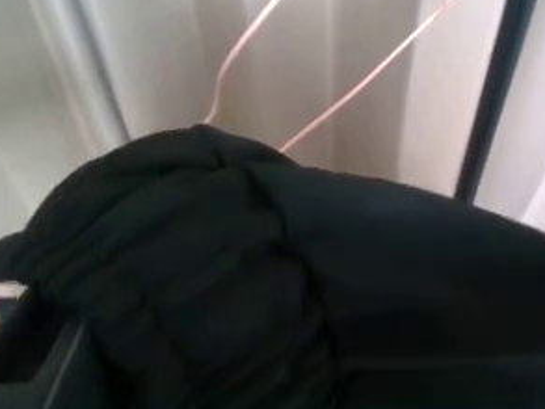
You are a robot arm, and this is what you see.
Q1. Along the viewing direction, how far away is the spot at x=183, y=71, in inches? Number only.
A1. 33.5

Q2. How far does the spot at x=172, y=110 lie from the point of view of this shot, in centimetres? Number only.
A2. 90.9

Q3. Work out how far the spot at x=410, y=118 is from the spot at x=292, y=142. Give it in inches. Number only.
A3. 7.3

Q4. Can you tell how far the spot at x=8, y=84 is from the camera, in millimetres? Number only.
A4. 853

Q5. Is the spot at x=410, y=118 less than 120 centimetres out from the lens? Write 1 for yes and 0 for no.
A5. 1

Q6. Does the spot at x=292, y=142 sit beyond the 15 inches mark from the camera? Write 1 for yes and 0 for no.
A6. 1

